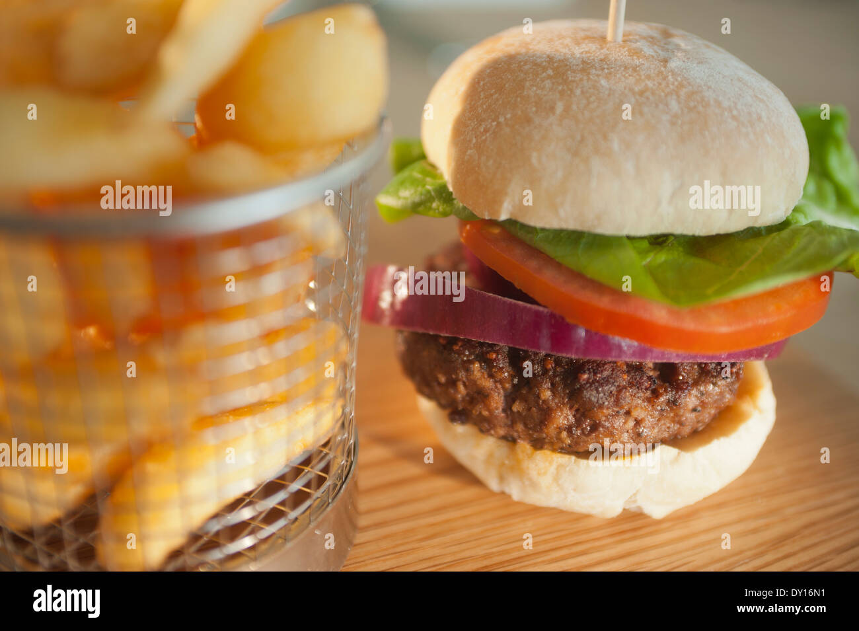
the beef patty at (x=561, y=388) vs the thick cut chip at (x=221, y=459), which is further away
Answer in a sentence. Of the beef patty at (x=561, y=388) and the thick cut chip at (x=221, y=459), the one sitting further away is the beef patty.
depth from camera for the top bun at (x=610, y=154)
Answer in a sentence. In this image, the depth of the top bun at (x=610, y=154) is roughly 20 centimeters.
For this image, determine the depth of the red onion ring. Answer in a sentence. Judging by eye, the red onion ring is 21 centimeters from the camera.
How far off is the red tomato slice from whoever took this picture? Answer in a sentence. The z-distance from the camera to the red tomato slice is 20 centimeters.
